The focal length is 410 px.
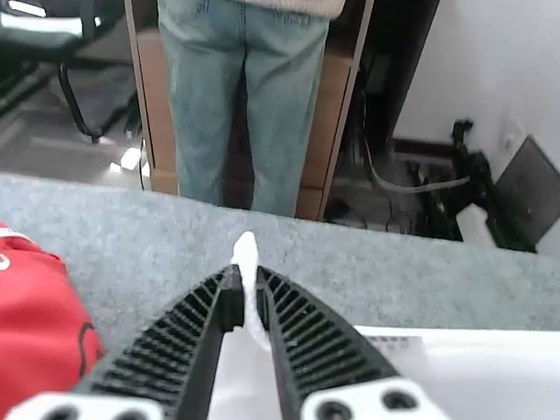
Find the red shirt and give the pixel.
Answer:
[28,317]

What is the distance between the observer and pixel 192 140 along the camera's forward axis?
36.02 inches

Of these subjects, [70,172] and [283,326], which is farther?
[70,172]

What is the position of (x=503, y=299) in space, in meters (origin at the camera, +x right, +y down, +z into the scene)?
(0.189, 0.076, 0.354)

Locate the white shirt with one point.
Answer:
(245, 256)

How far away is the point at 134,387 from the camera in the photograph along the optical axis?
3.20 inches

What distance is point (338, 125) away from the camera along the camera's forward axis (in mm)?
1076

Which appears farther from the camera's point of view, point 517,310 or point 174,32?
point 174,32

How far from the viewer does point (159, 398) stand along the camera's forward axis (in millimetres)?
79

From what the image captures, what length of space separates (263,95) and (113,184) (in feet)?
2.476

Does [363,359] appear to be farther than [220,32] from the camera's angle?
No

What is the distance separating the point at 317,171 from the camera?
3.815 ft

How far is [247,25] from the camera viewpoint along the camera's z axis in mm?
750

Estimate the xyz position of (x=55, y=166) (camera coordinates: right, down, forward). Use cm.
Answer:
(-78.1, -15.0, 143.4)

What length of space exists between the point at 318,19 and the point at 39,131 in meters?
1.326

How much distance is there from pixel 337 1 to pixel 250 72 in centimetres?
21.0

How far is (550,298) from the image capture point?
356mm

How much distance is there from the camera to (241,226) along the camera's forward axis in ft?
1.389

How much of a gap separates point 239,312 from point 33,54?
1.565 m
